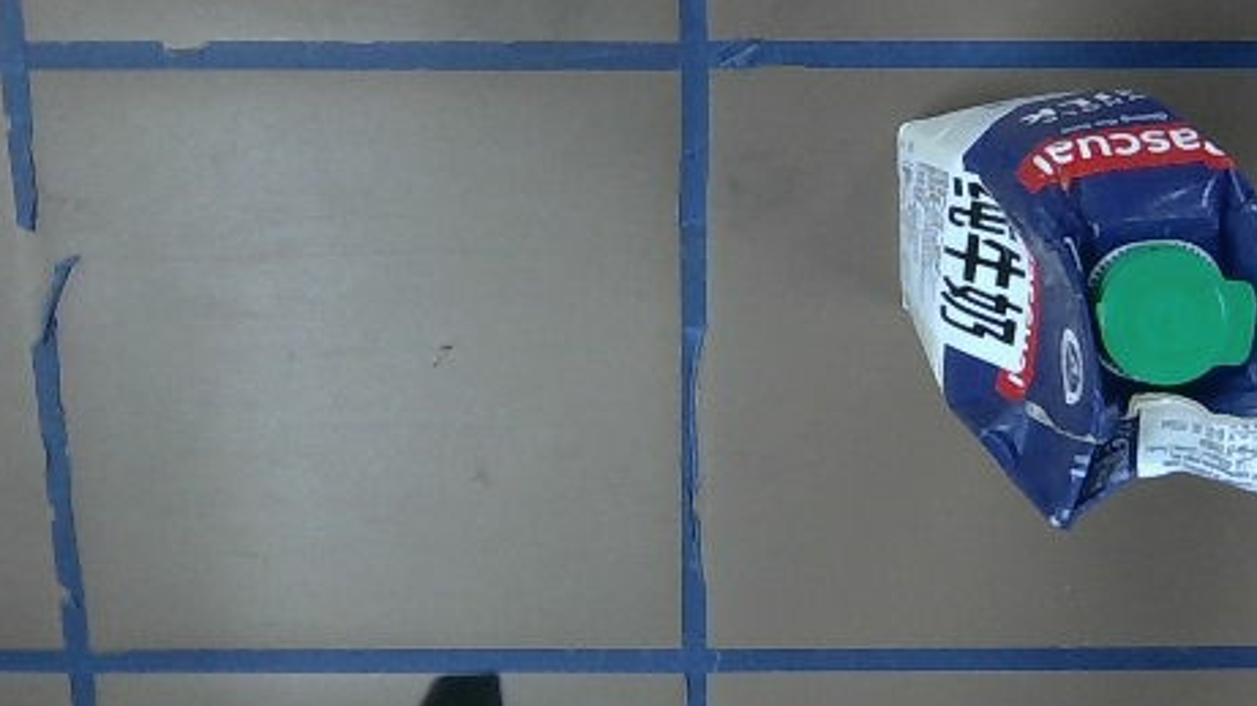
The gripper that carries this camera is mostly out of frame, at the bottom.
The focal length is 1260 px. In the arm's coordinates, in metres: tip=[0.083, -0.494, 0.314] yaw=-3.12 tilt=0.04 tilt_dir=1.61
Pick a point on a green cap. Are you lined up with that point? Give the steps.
Green cap: at (1173, 320)
Spot straight below the gripper: (822, 277)
Offset right in the image ≈ 0.074 m
Offset up in the image ≈ 0.022 m (measured parallel to the ground, though from here the point appears below the landing spot)
Image right, in the arm's axes = (cos(yaw), sin(yaw)) = (cos(-3.12), sin(-3.12)) = (-1.000, -0.022)
Image up, in the arm's axes = (-sin(yaw), cos(yaw)) = (0.022, -1.000)
Move = offset right * image right + offset up * image up = 0.074 * (-1.000, -0.022) + 0.022 * (0.022, -1.000) = (-0.074, -0.024) m
Target = tip + move = (0.083, -0.494) + (-0.074, -0.024) = (0.009, -0.518) m
Length of the move = sqrt((-0.074)^2 + (-0.024)^2) = 0.078 m
Lined up (within 0.02 m)? 0.078 >= 0.02, so no
